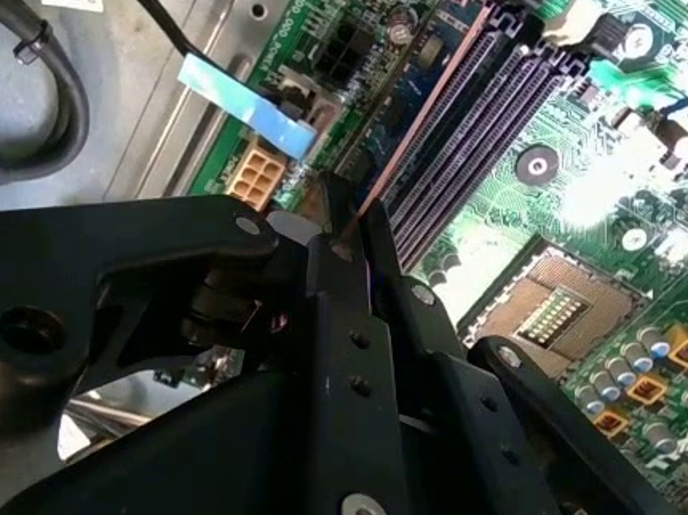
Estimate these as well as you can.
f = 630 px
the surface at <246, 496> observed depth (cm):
6.8
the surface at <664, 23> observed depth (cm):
15.7
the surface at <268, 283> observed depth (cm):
11.0
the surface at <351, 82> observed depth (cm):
15.9
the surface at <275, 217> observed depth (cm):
13.0
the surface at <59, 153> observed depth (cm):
17.8
